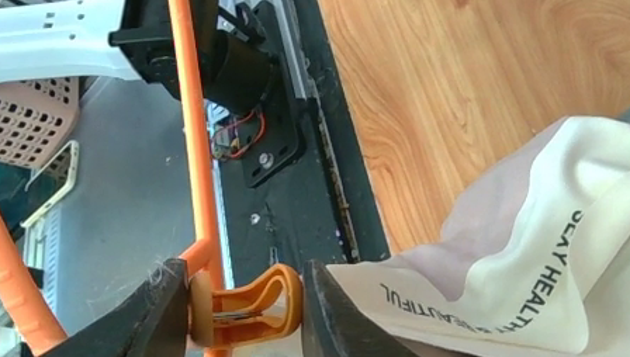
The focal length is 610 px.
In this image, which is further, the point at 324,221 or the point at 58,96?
the point at 58,96

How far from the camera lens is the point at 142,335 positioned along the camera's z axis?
93mm

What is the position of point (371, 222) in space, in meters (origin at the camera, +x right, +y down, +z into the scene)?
(0.040, 0.032, 0.442)

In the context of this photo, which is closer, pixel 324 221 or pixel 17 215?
pixel 324 221

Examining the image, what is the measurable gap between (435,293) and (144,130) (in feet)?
1.782

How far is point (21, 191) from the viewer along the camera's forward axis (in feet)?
3.232

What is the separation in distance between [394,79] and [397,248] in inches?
5.22

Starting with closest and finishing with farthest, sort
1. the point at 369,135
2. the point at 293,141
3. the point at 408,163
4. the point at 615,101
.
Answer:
the point at 615,101 → the point at 408,163 → the point at 369,135 → the point at 293,141

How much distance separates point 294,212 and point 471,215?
0.666 feet

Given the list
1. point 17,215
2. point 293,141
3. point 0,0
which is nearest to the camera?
point 293,141

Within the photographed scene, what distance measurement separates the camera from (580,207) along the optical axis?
25.9cm

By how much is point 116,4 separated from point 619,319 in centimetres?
41.8

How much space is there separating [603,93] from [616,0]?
0.057 meters

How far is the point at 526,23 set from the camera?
0.398 m

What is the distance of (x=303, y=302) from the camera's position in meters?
0.124

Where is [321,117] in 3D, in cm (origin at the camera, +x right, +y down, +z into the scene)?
(0.4, -5.2, 52.7)

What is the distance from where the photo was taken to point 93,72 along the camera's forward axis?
506mm

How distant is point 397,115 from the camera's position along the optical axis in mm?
452

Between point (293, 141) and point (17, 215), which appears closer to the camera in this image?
point (293, 141)

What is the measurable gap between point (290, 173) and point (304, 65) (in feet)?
0.390

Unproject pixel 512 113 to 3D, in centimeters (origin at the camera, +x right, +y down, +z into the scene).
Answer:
(12.1, -4.0, 38.4)

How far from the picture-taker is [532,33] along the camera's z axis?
0.393m

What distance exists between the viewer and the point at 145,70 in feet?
1.606
